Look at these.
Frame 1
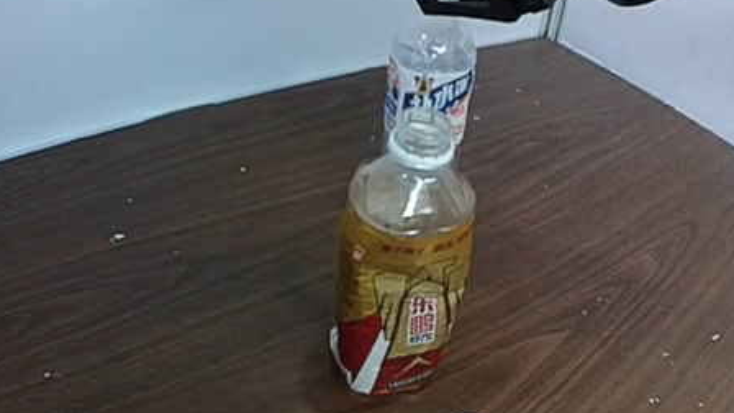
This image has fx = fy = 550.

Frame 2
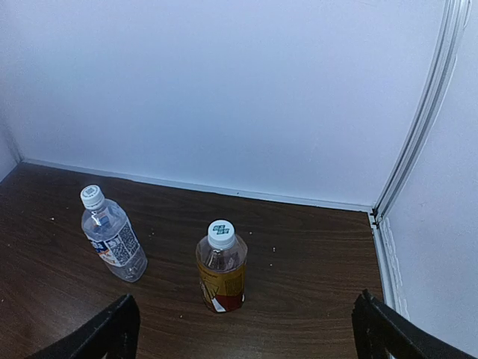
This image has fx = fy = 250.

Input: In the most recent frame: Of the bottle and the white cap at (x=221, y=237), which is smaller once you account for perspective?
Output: The white cap
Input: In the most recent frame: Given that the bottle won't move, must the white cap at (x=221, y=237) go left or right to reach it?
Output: Left
